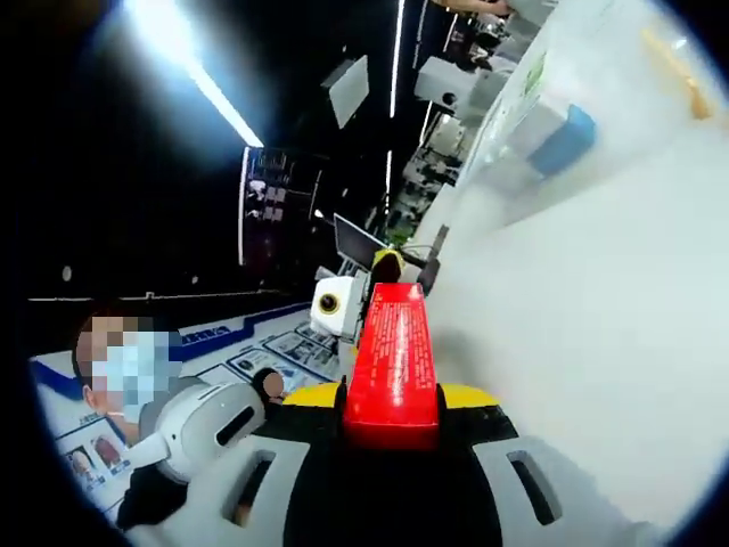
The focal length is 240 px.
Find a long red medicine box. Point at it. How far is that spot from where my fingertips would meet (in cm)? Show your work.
Where the fingertips would meet: at (410, 375), depth ≈ 12.8 cm
Long red medicine box: at (391, 364), depth ≈ 11.6 cm
Forward = object depth - fingertip depth = 11.6 - 12.8 = -1.2 cm
Right of the fingertips ≈ -1.1 cm
Down from the fingertips ≈ -1.2 cm
Distance = sqrt(forward^2 + right^2 + down^2) = sqrt((-1.2)^2 + (-1.1)^2 + (-1.2)^2) = 2.0 cm
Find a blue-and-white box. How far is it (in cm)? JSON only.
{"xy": [551, 132], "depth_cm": 14.0}
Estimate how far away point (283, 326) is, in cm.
345.7
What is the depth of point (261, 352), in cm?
236.9
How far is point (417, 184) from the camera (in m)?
5.02
